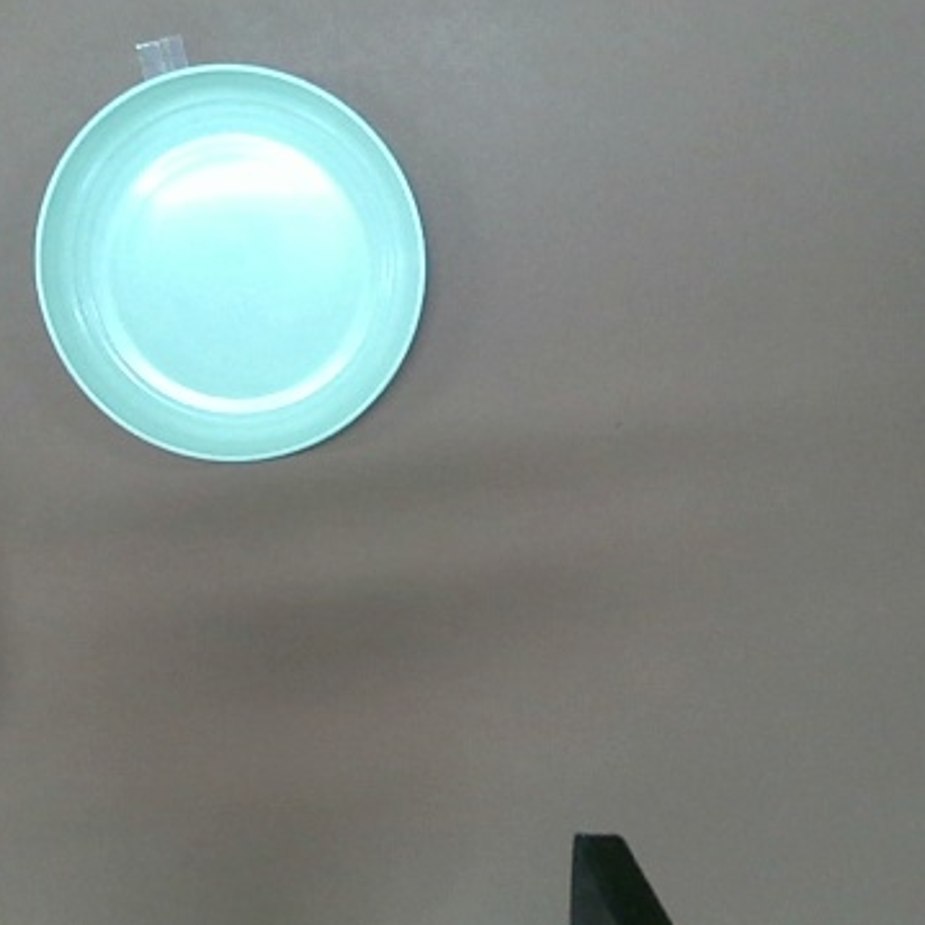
Q: I need the distance between the fingertips and the plate seen at x=228, y=222. Answer in centimetres.
A: 40.4 centimetres
